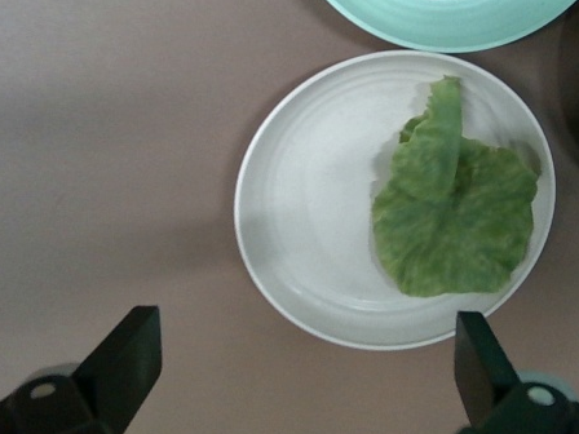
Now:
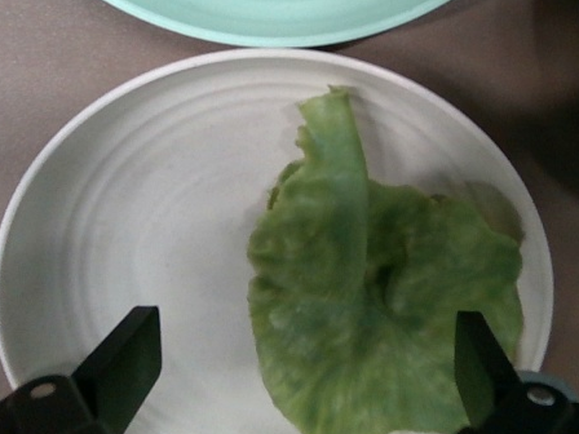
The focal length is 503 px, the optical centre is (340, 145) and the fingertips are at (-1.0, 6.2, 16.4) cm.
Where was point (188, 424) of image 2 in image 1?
[318, 278]
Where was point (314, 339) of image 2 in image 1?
[410, 226]
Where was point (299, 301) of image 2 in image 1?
[403, 203]
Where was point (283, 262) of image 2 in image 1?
[409, 173]
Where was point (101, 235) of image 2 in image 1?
[290, 151]
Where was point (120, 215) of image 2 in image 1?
[305, 139]
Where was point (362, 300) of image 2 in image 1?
[446, 202]
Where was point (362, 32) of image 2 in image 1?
[473, 49]
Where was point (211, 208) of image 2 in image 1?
[360, 140]
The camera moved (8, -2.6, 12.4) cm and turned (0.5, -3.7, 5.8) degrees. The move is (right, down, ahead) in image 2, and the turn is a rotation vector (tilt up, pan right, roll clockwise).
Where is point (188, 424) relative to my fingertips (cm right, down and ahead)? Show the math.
Match in image 1: (318, 278)
Lens distortion: small
Corrected for the turn = (318, 278) rotated by (-0.5, 3.7, -5.8) degrees = (364, 283)
Shift in x = 364 − 188 = 176 px
Pixels from centre = 364 − 340 = 24 px
Depth = (focal length × move right − pixels from centre × move ahead) ÷ shift = (503 × 8 − 24 × 12.4) ÷ 176 = (4024 − 297.6) ÷ 176 = 3726.4 ÷ 176 = 21.2 cm
Right of the camera ≈ -6.5 cm
Down from the camera ≈ 12.0 cm
Offset = (right, down, depth) − fingertips = (-6.5, 12.0, 21.2) − (-1.0, 6.2, 16.4) = (-5.5, 5.8, 4.8) cm
Between the fingers? no
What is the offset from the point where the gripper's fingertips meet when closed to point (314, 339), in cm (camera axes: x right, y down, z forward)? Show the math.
Match in image 1: (410, 226)
Lens distortion: small
Corrected for the turn = (410, 226) rotated by (-0.5, 3.7, -5.8) degrees = (452, 222)
Shift in x = 452 − 314 = 138 px
Pixels from centre = 452 − 340 = 112 px
Depth = (focal length × move right − pixels from centre × move ahead) ÷ shift = (503 × 8 − 112 × 12.4) ÷ 138 = (4024 − 1388.8) ÷ 138 = 2635.2 ÷ 138 = 19.1 cm
Right of the camera = (x − centre x) × depth ÷ focal length = (314 − 340) × 19.1 ÷ 503 = -1.0 cm
Down from the camera = (y − centre y) × depth ÷ focal length = (339 − 145) × 19.1 ÷ 503 = 7.4 cm
Offset = (right, down, depth) − fingertips = (-1.0, 7.4, 19.1) − (-1.0, 6.2, 16.4) = (0.0, 1.2, 2.7) cm
Between the fingers? no
